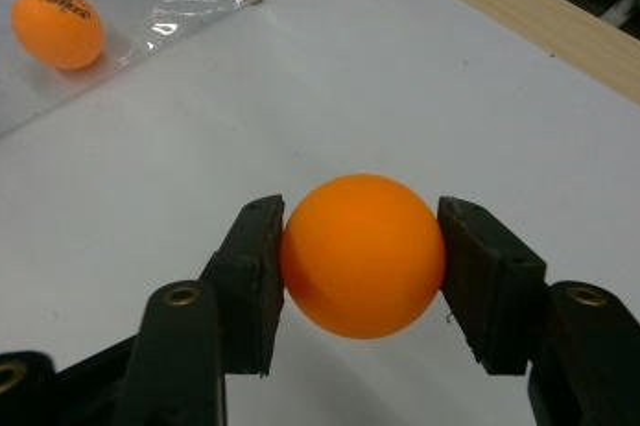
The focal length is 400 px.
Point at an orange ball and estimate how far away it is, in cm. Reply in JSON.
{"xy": [362, 248], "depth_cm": 7.2}
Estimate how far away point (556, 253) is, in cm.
18.9
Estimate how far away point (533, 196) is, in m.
0.20
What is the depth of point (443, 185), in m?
0.20
